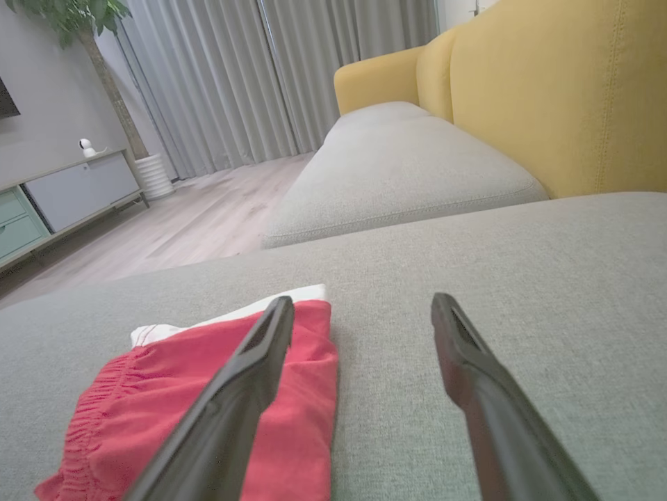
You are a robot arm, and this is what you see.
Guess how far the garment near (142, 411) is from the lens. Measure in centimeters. 17.4
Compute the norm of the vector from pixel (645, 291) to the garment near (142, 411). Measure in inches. 13.0
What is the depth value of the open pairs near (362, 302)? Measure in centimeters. 28.9
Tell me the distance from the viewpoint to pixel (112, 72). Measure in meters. 3.341
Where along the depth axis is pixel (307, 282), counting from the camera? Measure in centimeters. 34.1
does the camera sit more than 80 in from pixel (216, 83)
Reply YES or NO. YES
